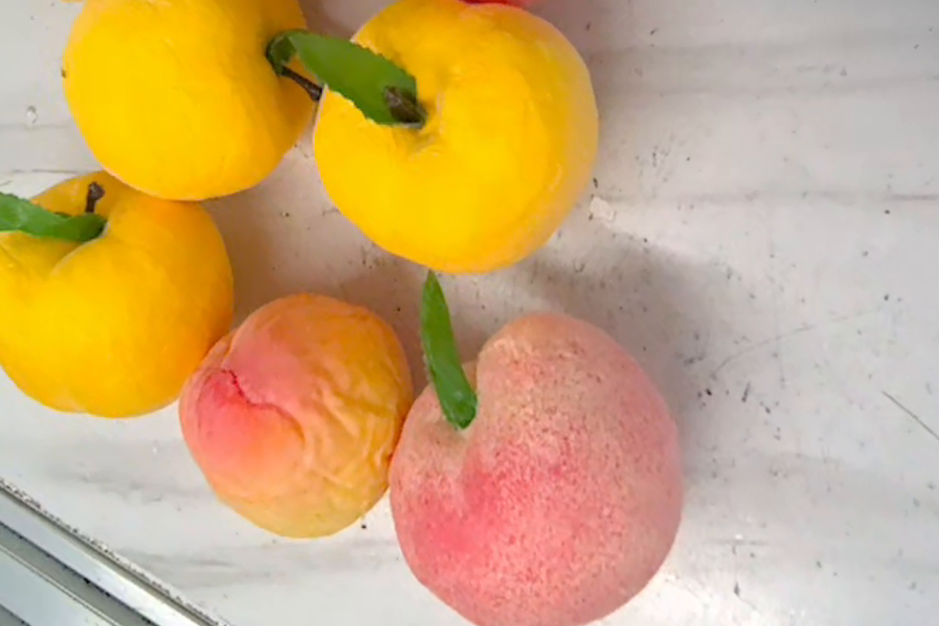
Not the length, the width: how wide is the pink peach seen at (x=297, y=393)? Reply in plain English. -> The pink peach seen at (x=297, y=393) is roughly 6.5 cm across.
